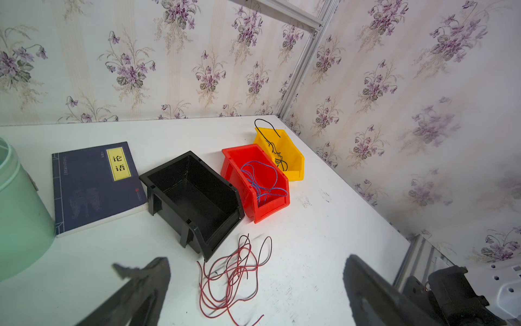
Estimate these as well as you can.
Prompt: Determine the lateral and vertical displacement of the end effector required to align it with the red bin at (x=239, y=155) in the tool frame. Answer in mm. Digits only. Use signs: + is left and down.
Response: 48, 126

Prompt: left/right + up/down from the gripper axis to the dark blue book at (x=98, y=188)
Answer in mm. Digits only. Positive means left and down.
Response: 308, 117

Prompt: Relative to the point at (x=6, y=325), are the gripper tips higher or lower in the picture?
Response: higher

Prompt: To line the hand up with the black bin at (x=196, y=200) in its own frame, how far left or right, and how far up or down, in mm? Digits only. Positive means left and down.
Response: 139, 177

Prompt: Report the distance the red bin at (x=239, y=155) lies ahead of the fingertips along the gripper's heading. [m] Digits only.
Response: 0.391

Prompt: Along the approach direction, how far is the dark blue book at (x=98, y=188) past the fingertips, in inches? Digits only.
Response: 9.1

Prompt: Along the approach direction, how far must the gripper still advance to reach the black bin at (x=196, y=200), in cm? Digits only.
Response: 27.2

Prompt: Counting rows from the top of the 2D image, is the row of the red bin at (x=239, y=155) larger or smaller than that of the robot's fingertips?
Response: smaller

